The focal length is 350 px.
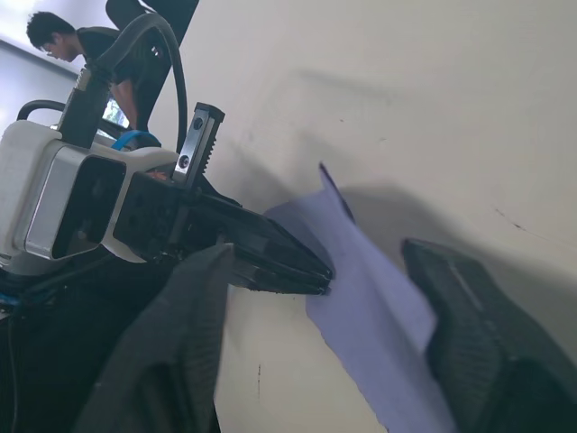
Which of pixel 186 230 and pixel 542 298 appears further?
pixel 186 230

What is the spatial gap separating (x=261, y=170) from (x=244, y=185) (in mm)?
20

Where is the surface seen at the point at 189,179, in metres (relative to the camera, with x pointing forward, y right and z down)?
(0.169, -0.047, -0.017)

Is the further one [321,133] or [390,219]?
[321,133]

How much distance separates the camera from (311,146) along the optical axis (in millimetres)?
202

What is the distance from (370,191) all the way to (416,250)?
7.2 cm

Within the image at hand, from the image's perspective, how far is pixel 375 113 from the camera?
0.166 meters

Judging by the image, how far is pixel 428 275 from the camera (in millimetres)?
78

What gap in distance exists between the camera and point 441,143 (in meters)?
0.132

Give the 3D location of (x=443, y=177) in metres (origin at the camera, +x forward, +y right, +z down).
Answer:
(0.128, 0.056, -0.014)

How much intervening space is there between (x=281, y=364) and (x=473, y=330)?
12.7 centimetres

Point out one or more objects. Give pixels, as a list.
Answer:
- sheet [379,297]
- person [63,41]

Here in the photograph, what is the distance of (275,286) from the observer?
15.6 centimetres

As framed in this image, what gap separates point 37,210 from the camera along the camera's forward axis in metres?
0.127

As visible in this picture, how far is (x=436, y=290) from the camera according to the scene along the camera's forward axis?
0.074 metres

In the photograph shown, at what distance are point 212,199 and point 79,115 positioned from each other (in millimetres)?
64

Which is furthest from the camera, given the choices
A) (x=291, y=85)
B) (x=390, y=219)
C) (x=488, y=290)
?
(x=291, y=85)

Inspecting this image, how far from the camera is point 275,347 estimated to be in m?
0.180
